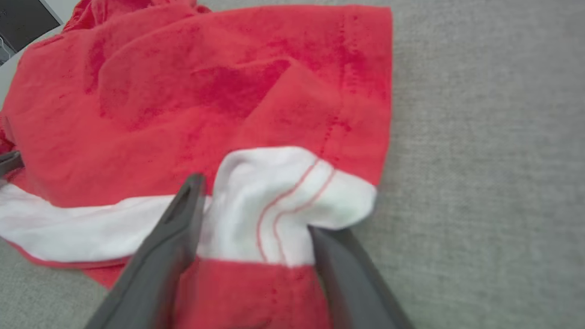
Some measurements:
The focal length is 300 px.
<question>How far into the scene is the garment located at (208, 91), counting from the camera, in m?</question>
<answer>0.127 meters from the camera.</answer>
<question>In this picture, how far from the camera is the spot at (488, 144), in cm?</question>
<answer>Looks like 10.1 centimeters.</answer>
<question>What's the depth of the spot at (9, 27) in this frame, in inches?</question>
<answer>Depth: 57.6 inches.</answer>
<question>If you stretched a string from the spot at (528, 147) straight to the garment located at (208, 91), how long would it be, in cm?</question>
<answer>Somewhere around 11.6 centimeters.</answer>
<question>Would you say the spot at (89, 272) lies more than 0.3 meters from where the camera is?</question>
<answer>No.</answer>
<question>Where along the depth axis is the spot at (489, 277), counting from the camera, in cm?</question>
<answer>That's 8.2 centimeters.</answer>
